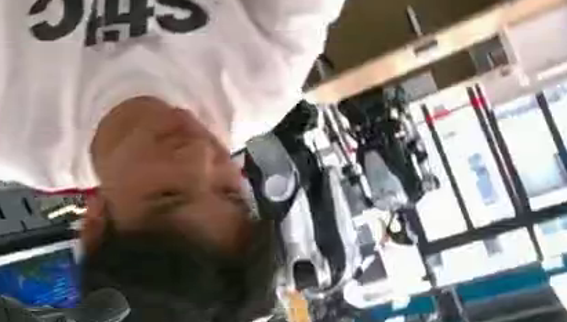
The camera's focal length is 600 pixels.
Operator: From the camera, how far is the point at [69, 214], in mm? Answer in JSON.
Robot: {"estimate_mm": 1387}
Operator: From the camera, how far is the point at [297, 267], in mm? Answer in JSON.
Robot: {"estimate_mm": 1786}
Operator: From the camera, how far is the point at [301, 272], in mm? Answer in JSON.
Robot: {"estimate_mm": 1784}
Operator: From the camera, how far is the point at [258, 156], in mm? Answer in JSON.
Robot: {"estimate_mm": 1748}
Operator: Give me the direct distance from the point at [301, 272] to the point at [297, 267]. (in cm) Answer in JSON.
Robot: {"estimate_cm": 2.0}
